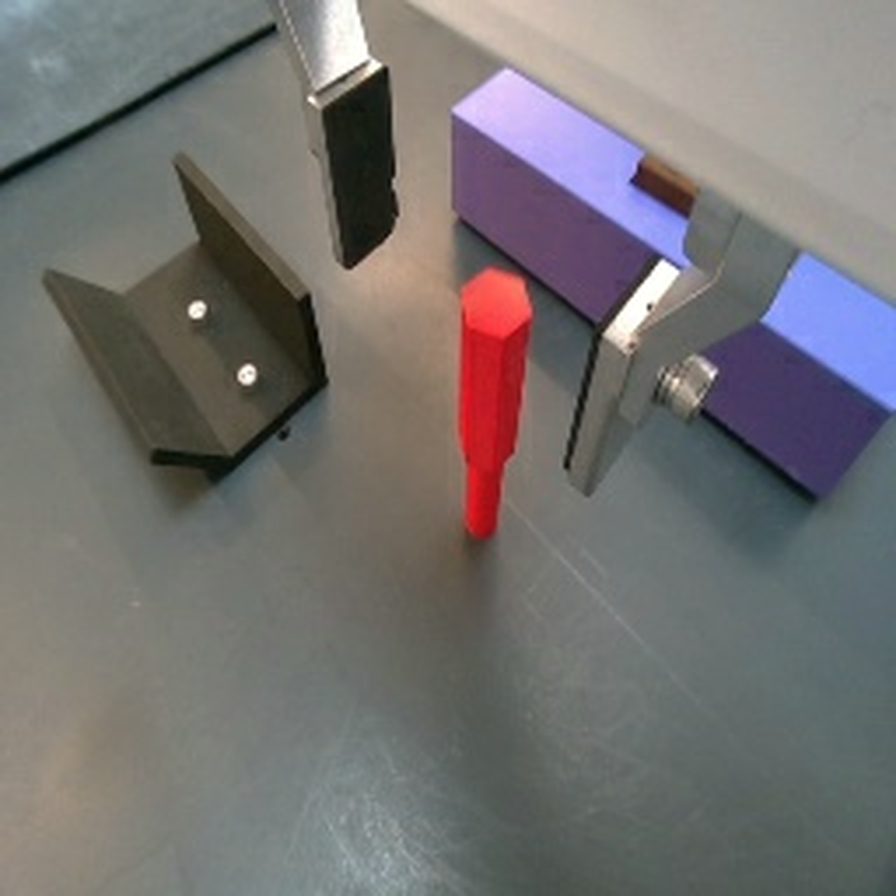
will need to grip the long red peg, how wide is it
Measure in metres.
Probably around 0.02 m.

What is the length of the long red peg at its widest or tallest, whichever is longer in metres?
It's about 0.09 m long.

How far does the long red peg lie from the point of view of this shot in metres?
That's 0.16 m.

